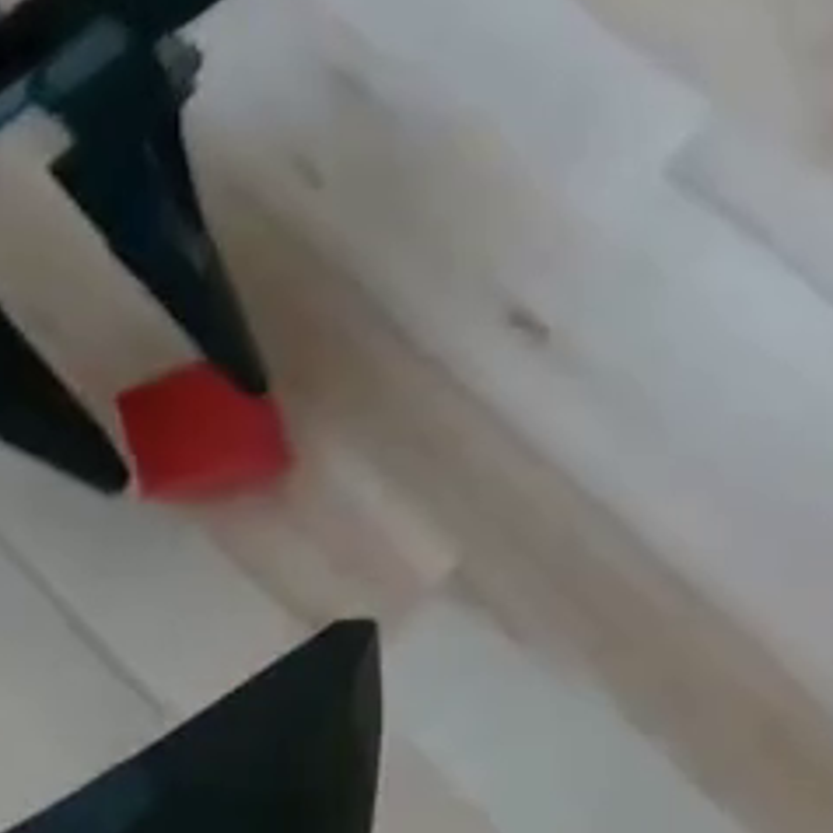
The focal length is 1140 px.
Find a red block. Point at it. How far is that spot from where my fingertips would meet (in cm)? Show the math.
Where the fingertips would meet: at (622, 671), depth ≈ 10.9 cm
Red block: at (208, 446), depth ≈ 28.7 cm
Ahead = object depth - fingertip depth = 28.7 - 10.9 = 17.8 cm
Right of the fingertips ≈ -8.7 cm
Down from the fingertips ≈ -2.6 cm
Total distance = sqrt(ahead^2 + right^2 + down^2) = sqrt(17.8^2 + (-8.7)^2 + (-2.6)^2) = 20.0 cm
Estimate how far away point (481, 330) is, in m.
0.30
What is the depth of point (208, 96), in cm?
32.6
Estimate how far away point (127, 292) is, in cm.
32.7
